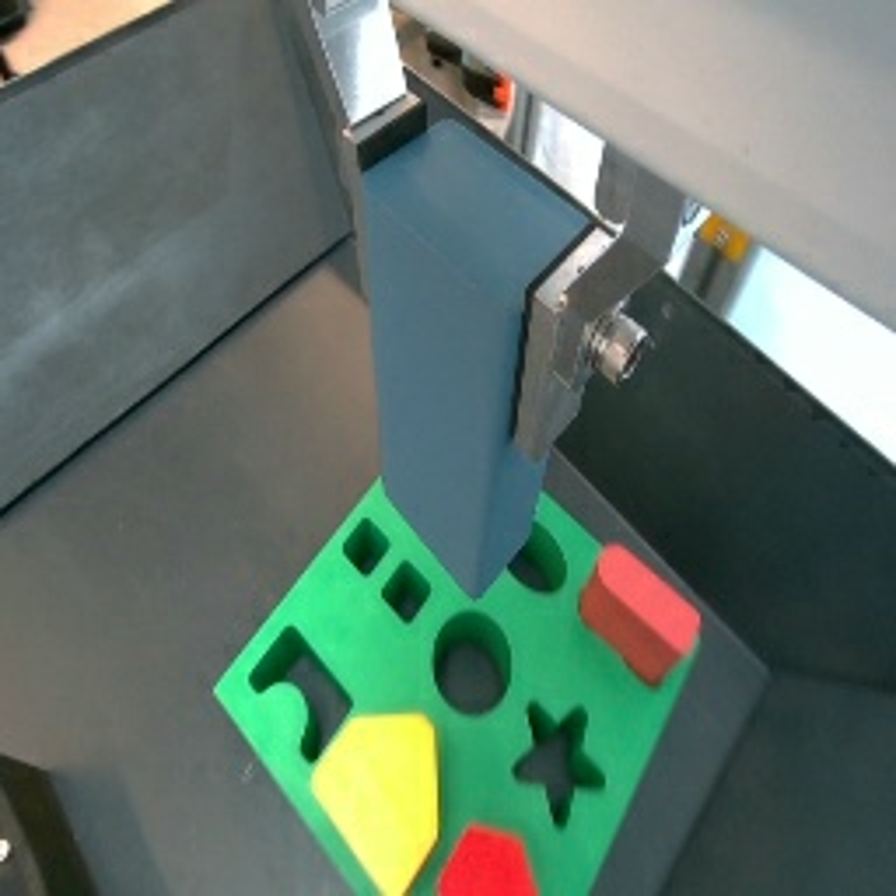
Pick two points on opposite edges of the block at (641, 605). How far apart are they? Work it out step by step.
True size ≈ 4.9 cm
Opposite edges: (608, 641), (663, 582)
Size in the image = √((663 − 608)² + (641 − 582)²) = 81 px
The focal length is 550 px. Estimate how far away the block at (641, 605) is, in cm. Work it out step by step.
Depth = focal length × true size ÷ size in the image = 550 × 4.9 ÷ 81 = 33.3 cm
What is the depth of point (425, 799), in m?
0.278
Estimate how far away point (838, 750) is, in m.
0.344
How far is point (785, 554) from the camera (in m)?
0.372
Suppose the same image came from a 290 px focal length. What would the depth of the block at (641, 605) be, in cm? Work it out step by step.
Depth = focal length × true size ÷ size in the image = 290 × 4.9 ÷ 81 = 17.5 cm
